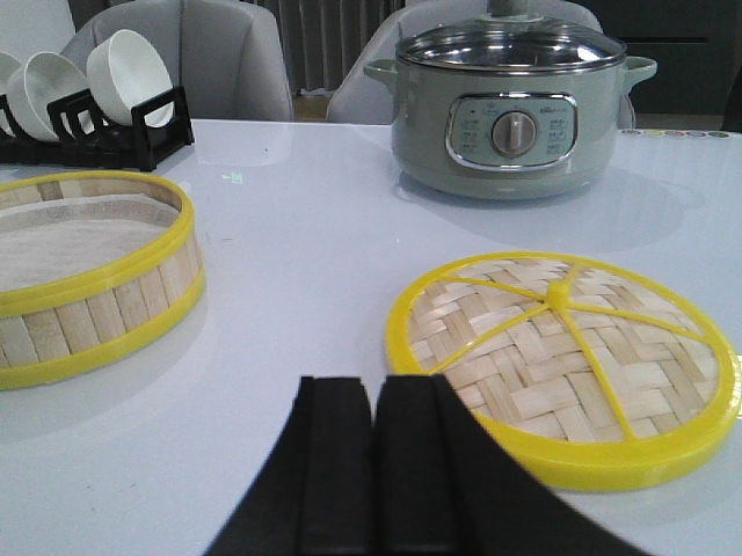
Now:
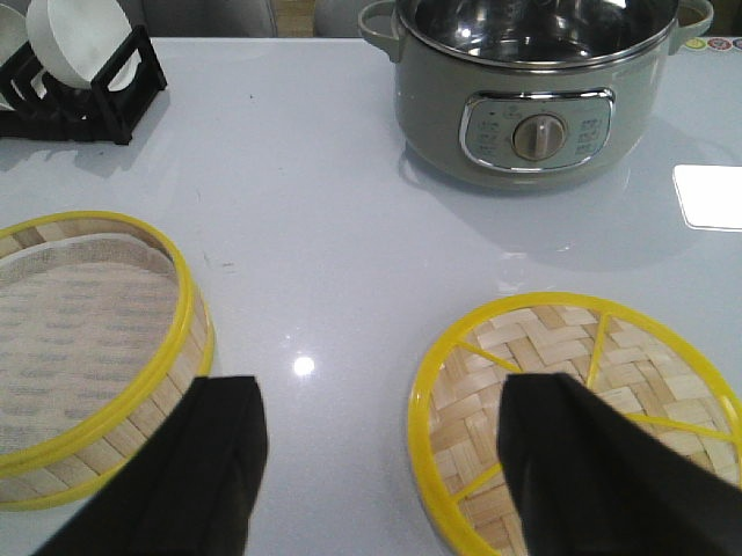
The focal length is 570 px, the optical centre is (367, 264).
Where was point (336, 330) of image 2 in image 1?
[324, 282]
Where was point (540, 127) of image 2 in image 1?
[514, 123]
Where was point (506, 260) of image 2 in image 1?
[487, 244]
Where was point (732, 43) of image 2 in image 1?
[685, 133]
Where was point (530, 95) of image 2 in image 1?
[505, 94]
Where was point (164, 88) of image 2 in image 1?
[190, 143]
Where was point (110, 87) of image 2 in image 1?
[146, 120]
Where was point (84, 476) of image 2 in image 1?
[57, 350]
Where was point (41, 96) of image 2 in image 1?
[85, 132]
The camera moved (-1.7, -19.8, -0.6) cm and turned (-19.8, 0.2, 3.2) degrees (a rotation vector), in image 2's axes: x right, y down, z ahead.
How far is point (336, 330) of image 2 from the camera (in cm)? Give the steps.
In image 1: (324, 282)
Lens distortion: small
Without the rotation = (324, 282) rotated by (19.8, -0.2, -3.2) degrees = (315, 82)
Shift in y = 82 − 330 = -248 px
Pixels from centre = 82 − 264 = -182 px
Depth = (focal length × move down − pixels from centre × move ahead) ÷ shift = (570 × (-19.8) − (-182) × (-0.6)) ÷ (-248) = (-11286 − 109.2) ÷ (-248) = -11395.2 ÷ (-248) = 45.9 cm
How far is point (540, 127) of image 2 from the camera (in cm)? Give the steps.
In image 1: (514, 123)
Lens distortion: small
Without the rotation = (514, 123) rotated by (19.8, -0.2, -3.2) degrees = (521, -126)
Shift in y = -126 − 127 = -253 px
Pixels from centre = -126 − 264 = -390 px
Depth = (focal length × move down − pixels from centre × move ahead) ÷ shift = (570 × (-19.8) − (-390) × (-0.6)) ÷ (-253) = (-11286 − 234) ÷ (-253) = -11520 ÷ (-253) = 45.5 cm
